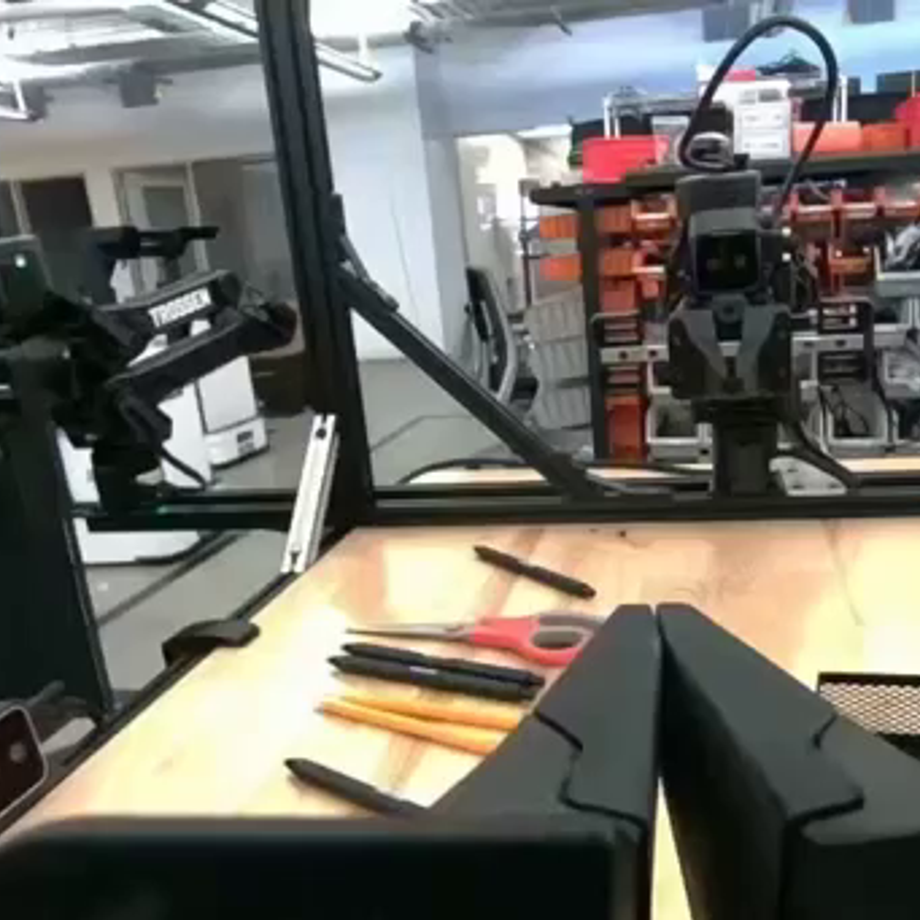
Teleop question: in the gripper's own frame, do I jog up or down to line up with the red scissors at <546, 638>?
down

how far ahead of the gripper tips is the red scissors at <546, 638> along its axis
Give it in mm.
380

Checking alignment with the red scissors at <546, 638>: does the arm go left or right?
left

